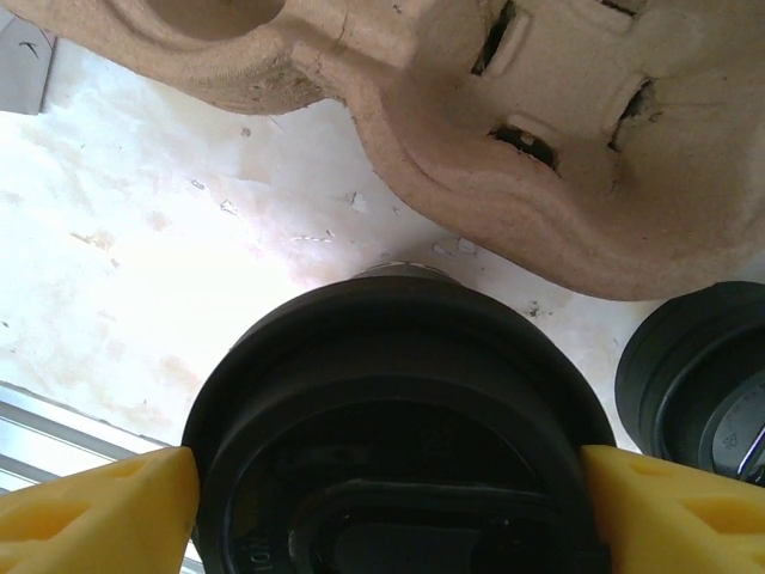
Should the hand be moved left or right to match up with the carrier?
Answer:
right
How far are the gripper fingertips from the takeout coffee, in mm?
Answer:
15
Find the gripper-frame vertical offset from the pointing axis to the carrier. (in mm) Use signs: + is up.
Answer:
51
